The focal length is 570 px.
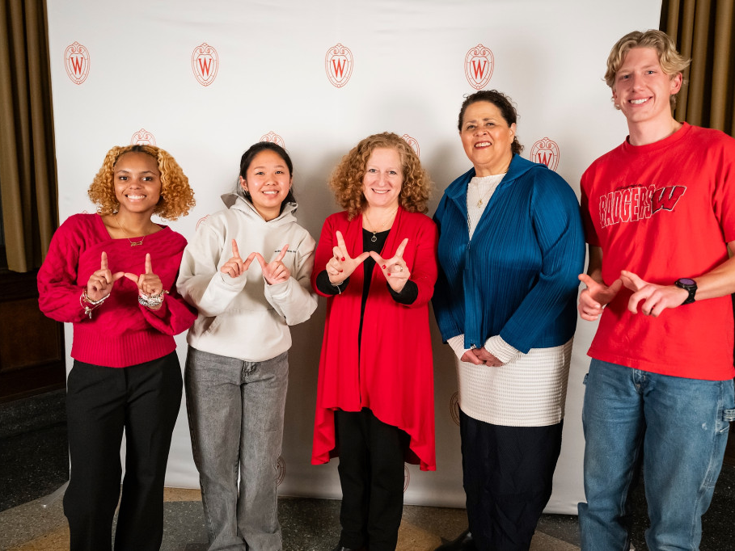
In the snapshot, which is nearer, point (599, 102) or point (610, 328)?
point (610, 328)

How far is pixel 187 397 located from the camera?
73.1 inches

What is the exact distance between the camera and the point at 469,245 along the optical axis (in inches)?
67.5

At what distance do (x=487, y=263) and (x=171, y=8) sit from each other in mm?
1637

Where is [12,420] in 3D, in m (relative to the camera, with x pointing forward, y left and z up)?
(3.05, 1.87, -0.77)

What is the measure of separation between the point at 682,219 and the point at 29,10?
3.06m

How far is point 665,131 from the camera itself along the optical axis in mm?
1409

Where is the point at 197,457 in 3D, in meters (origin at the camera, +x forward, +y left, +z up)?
(1.82, 0.54, -0.58)

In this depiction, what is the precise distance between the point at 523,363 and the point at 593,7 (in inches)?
52.9

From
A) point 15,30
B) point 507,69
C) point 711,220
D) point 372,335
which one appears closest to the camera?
point 711,220

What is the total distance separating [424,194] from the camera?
191cm

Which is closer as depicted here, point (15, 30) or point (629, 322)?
point (629, 322)

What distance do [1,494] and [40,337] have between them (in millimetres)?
988

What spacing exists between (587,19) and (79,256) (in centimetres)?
189

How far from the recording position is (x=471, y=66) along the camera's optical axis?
2160mm

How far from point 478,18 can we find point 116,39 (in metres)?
1.44

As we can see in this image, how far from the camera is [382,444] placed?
5.98 feet

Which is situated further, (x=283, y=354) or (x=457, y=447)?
(x=457, y=447)

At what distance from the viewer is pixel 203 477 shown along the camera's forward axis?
5.95 feet

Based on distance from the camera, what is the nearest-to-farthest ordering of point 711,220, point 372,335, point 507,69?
point 711,220 → point 372,335 → point 507,69

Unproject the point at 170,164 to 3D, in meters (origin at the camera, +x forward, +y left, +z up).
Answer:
(1.77, 0.61, 0.34)

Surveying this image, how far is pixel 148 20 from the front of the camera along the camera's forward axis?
2285mm

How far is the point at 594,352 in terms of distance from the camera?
149 cm
